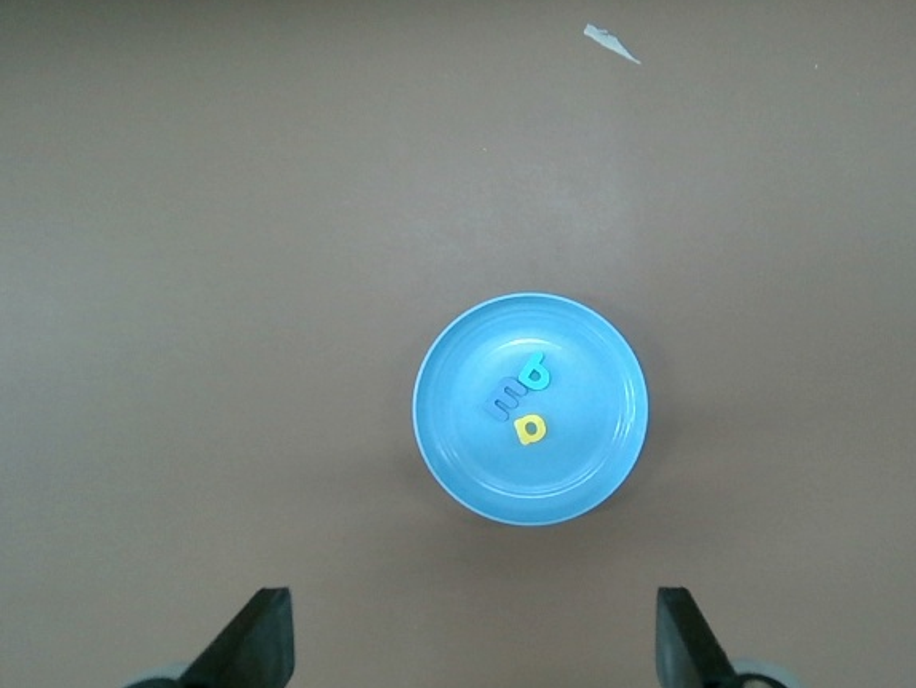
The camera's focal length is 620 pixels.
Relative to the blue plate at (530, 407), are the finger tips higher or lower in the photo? lower
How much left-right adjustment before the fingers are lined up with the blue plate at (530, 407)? 2.3 cm to the right
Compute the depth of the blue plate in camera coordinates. about 53.8 cm
